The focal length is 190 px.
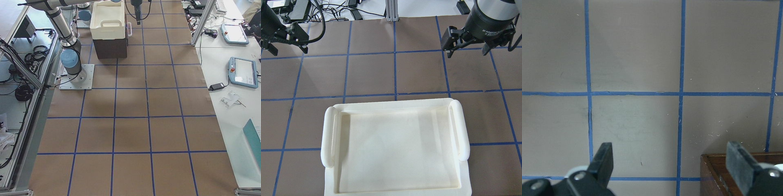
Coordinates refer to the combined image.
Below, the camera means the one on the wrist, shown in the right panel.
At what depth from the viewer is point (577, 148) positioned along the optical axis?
51.3 cm

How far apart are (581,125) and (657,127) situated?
202 mm

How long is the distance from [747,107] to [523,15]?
0.613 m

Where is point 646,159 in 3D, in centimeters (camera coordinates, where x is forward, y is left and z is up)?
(51.7, 2.6, -16.8)

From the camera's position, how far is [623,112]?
50.1 cm

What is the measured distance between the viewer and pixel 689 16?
0.472 meters

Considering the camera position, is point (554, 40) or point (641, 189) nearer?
point (554, 40)

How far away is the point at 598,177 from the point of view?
0.363 ft

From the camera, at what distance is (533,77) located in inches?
19.23

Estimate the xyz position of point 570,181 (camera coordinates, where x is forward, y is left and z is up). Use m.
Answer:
(0.094, 0.042, -0.041)

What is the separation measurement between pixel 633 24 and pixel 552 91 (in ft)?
0.887

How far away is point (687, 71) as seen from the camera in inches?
19.24

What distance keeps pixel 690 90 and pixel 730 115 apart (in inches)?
4.98

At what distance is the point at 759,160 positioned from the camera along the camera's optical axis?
1.578ft

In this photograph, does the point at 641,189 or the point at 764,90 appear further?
the point at 641,189

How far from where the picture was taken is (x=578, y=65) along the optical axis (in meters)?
0.485

